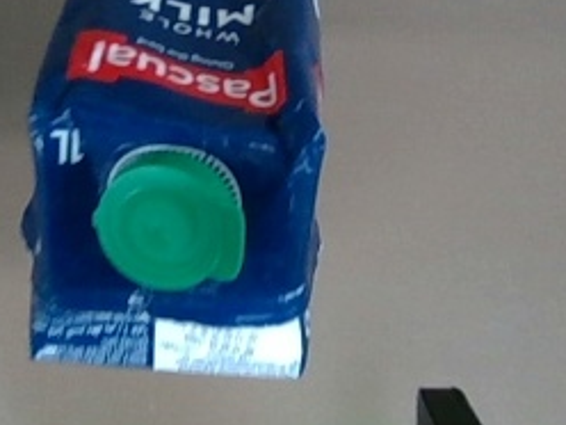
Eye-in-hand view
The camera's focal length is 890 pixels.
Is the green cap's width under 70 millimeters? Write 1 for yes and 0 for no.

1

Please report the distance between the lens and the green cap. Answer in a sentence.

Looking through the camera, the green cap is about 201 millimeters away.

